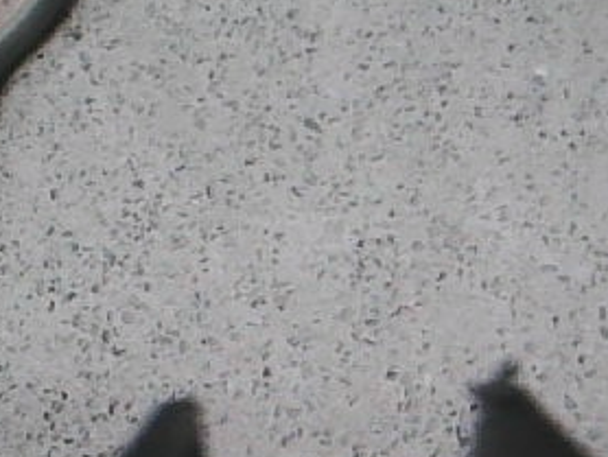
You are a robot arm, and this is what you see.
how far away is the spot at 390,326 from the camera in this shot Depth: 0.257 m.
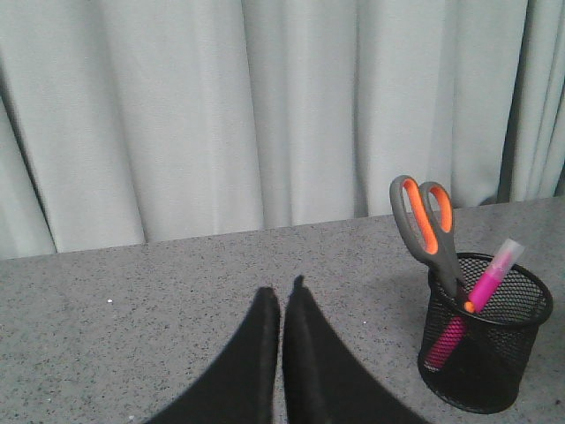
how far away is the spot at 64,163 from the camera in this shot Depth: 0.499 m.
